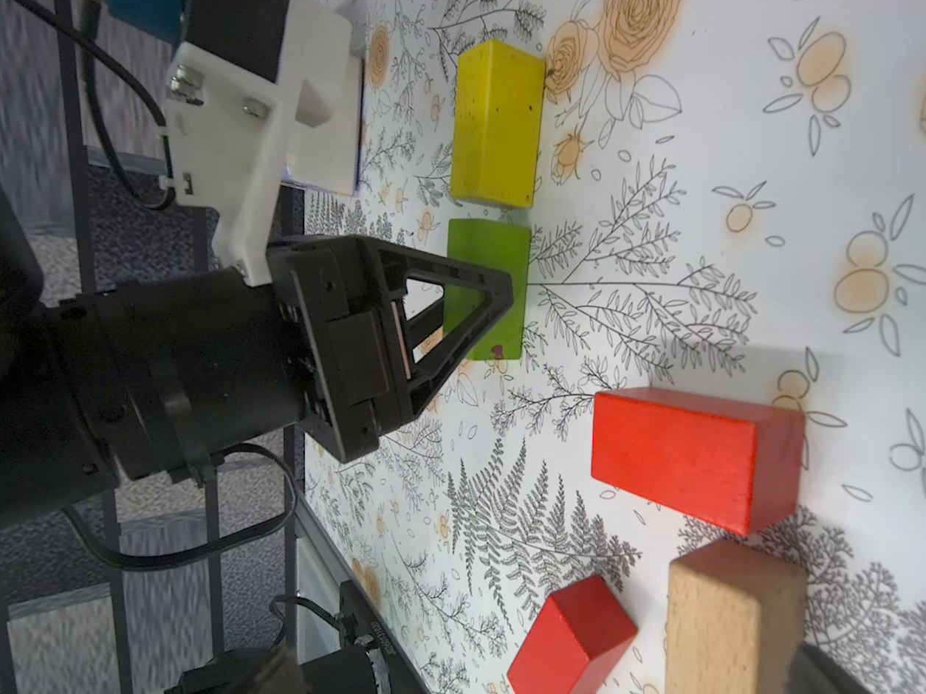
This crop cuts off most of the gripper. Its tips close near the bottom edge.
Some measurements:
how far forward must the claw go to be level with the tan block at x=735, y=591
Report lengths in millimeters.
Something like 36 millimeters.
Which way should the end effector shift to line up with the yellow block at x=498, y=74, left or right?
For the yellow block at x=498, y=74, it's left.
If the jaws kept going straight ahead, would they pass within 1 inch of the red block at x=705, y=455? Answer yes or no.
no
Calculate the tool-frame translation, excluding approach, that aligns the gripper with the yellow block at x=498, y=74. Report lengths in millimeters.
You'd move 19 millimeters to the left and 106 millimeters up.
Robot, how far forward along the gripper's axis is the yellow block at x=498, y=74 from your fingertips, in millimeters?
Looks like 184 millimeters.
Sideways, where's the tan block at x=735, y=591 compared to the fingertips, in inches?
I'd say 2.1 inches to the right.
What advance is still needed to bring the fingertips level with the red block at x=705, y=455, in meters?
Estimated 0.055 meters.
